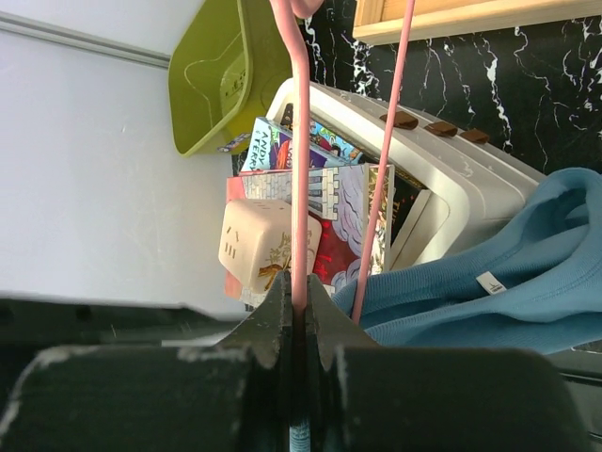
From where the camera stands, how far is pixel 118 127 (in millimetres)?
889

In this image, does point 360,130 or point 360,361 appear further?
point 360,130

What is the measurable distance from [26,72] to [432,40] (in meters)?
0.829

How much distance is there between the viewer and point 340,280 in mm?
271

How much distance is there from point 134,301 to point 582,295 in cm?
86.1

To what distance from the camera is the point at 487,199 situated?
278 millimetres

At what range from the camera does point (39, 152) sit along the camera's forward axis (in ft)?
2.577

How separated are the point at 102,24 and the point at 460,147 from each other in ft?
2.740

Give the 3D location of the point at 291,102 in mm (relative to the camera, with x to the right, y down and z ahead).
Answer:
(-15, -141, 407)

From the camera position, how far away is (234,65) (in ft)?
3.158

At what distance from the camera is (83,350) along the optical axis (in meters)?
0.035

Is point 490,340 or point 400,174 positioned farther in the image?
point 400,174

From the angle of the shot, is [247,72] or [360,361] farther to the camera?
[247,72]

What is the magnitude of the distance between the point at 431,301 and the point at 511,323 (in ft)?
0.193

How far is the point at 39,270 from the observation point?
75.8cm

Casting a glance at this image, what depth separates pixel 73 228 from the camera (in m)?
0.807

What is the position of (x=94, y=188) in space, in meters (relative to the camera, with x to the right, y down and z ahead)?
(-0.484, -0.095, 0.841)
